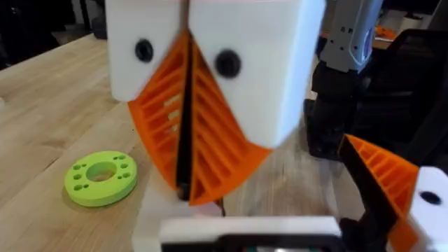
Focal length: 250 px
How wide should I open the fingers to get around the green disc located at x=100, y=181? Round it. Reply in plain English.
That'd be about 9 centimetres.

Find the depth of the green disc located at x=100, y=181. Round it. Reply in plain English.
The green disc located at x=100, y=181 sits about 35 centimetres away.

